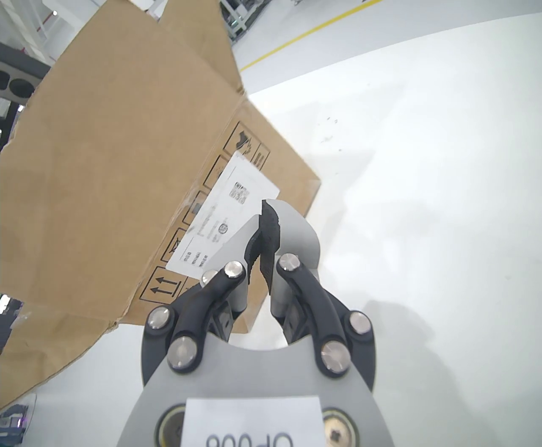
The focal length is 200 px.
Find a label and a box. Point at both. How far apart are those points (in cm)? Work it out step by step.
Label: at (239, 190), depth ≈ 20.4 cm
Box: at (128, 132), depth ≈ 14.3 cm
Difference across the image ≈ 8.0 cm
Depth difference = 20.4 − 14.3 = 6.1 cm
Straight-line distance = √(difference across the image² + depth difference²) = √(8.0² + 6.1²) = 10.1 cm
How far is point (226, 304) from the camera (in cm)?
7.8
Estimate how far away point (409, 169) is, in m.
0.210
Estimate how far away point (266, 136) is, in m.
0.209
